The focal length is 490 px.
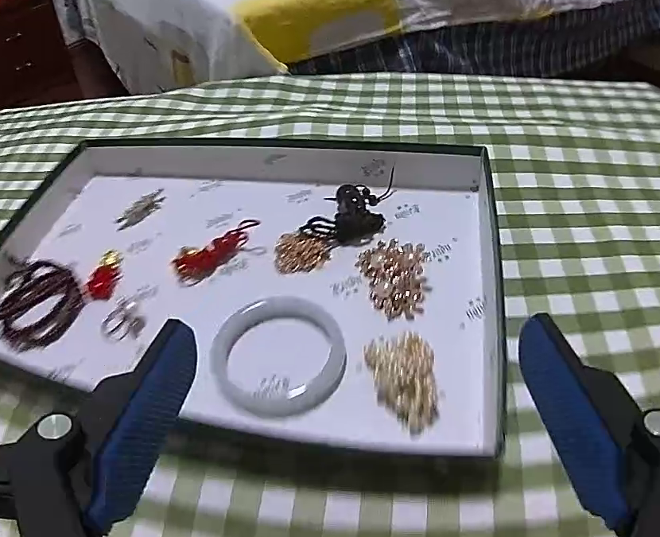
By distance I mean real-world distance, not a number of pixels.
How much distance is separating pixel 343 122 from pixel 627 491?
0.37 meters

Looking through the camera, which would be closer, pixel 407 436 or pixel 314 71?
pixel 407 436

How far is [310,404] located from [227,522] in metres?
0.07

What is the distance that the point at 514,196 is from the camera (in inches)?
12.81

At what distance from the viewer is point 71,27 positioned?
194.5 centimetres

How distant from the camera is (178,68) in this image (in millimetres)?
710

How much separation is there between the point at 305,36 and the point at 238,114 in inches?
6.38

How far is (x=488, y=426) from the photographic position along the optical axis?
0.663ft

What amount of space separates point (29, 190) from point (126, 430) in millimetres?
409

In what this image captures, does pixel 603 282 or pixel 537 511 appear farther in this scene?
pixel 603 282

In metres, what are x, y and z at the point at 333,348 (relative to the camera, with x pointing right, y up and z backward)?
(0.002, -0.041, -0.249)

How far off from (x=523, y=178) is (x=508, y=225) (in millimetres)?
53

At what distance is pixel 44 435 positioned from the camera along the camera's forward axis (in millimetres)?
75

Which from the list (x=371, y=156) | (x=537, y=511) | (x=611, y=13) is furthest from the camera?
(x=611, y=13)

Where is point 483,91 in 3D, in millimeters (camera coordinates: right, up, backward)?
(161, 183, -472)

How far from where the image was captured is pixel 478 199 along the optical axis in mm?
324

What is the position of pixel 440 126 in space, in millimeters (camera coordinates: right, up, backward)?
(90, 115, -378)

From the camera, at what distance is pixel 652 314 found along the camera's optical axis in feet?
0.79

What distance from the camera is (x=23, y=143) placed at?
45.2 cm

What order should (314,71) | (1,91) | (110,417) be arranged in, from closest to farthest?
(110,417) < (314,71) < (1,91)

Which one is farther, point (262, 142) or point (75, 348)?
point (262, 142)

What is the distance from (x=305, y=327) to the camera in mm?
267

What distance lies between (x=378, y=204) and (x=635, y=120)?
309 millimetres
